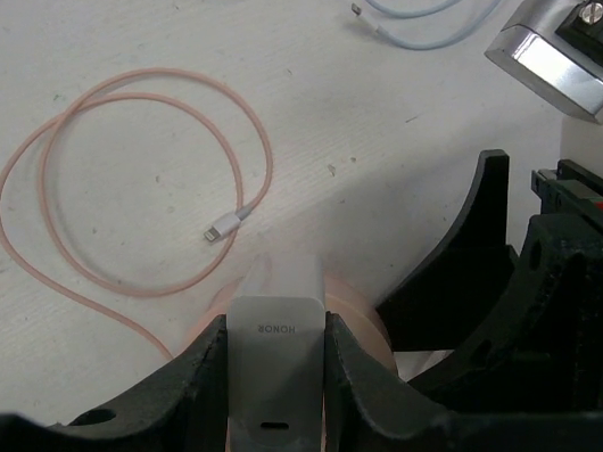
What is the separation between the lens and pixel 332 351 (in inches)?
4.50

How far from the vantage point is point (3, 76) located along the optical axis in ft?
0.805

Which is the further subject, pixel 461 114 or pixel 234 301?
pixel 461 114

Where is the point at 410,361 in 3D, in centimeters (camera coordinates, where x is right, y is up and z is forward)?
(6.5, -8.1, 25.9)

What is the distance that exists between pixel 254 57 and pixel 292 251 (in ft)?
0.389

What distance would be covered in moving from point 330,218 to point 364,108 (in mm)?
73

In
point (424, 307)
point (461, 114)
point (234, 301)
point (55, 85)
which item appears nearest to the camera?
point (234, 301)

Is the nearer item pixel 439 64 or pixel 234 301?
pixel 234 301

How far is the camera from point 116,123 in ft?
0.826

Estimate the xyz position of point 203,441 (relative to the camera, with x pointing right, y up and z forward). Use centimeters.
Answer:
(-2.1, -4.7, 9.4)

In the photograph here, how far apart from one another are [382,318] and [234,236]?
0.094 m

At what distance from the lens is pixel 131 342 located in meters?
0.236

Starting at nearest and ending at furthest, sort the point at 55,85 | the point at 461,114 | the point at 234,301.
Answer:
the point at 234,301
the point at 55,85
the point at 461,114

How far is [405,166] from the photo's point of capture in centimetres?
27.7

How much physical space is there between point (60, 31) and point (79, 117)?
0.051 m

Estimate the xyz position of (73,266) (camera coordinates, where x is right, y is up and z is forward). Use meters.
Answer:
(-0.122, -0.022, 0.237)

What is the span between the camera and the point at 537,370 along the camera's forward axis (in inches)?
4.71

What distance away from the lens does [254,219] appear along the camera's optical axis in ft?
0.843

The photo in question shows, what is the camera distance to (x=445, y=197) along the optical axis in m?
0.279

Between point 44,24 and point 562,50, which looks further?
point 44,24

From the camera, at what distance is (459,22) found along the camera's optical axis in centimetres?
29.9

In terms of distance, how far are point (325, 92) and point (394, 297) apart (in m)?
0.132

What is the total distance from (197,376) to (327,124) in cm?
20.6
